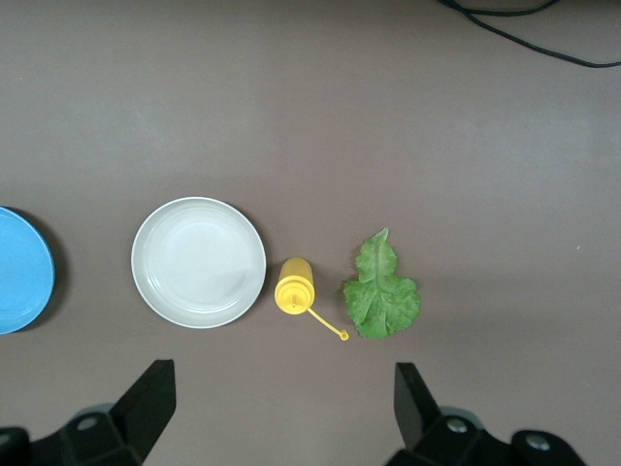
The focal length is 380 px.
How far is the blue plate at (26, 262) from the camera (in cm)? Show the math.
Physical span: about 15.3 cm
Opposite edges: (27, 222), (27, 324)
Apparent span = 324 - 222 = 102 px
Distance = focal length * physical span / apparent span = 380 * 15.3 / 102 = 57.0 cm
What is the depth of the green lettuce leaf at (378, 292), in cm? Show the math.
Physical span: about 13.7 cm
Opposite edges: (359, 254), (398, 330)
Apparent span = sqrt((398 - 359)^2 + (330 - 254)^2) = 85 px
Distance = focal length * physical span / apparent span = 380 * 13.7 / 85 = 61.2 cm
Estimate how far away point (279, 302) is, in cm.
44.2
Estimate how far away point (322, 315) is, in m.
0.595
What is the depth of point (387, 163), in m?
0.569
